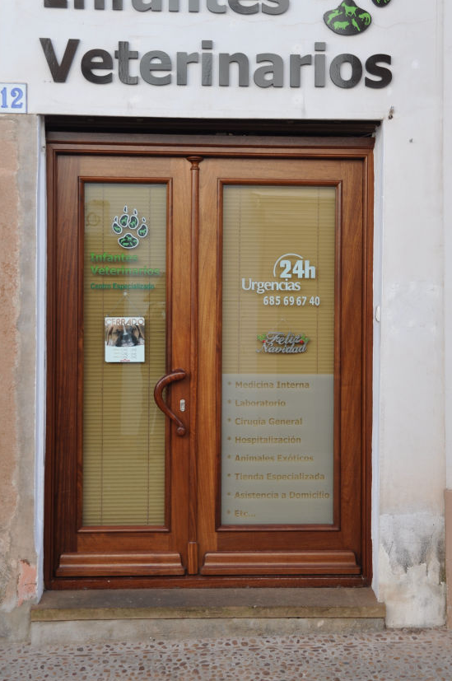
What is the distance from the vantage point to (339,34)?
453 cm

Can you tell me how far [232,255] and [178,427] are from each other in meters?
1.18

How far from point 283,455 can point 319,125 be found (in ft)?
7.11

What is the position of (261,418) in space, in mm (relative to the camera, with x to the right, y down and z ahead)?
(236, 519, 4957)

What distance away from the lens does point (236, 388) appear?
4939mm

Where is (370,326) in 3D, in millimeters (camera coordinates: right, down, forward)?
(946, -92, 4840)

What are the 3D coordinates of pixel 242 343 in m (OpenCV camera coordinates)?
(0.11, 0.02, 4.93)

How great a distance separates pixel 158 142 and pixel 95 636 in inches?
122

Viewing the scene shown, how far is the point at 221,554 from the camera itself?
16.1ft

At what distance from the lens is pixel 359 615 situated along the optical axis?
4.63 meters

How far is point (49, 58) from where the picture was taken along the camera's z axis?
4.45m

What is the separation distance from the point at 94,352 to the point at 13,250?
84cm

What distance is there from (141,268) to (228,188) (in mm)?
780

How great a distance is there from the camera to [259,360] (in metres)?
4.95

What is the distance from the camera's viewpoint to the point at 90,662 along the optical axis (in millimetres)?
4312

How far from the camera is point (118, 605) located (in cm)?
459

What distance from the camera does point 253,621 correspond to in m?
4.60

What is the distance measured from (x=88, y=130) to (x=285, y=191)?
1.34 meters
